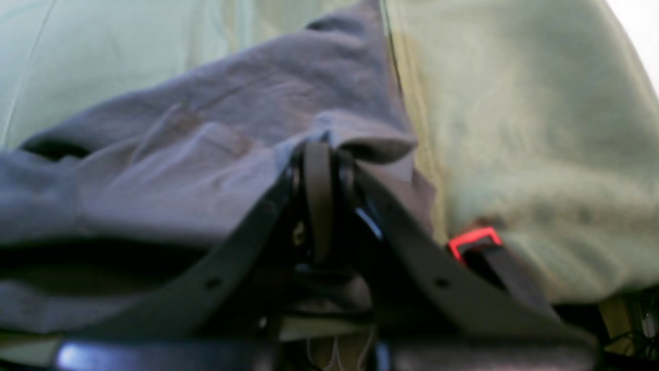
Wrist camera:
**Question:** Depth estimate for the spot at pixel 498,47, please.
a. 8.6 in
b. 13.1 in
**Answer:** a. 8.6 in

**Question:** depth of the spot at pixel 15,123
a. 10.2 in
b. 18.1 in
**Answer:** a. 10.2 in

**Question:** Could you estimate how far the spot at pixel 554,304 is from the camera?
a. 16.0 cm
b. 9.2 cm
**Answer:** a. 16.0 cm

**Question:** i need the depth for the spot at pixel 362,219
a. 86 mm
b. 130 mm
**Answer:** a. 86 mm

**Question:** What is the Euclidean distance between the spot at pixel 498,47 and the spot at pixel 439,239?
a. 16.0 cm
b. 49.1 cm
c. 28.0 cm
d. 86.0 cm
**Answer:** a. 16.0 cm

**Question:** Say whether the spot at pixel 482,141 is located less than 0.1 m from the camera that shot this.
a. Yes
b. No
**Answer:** b. No

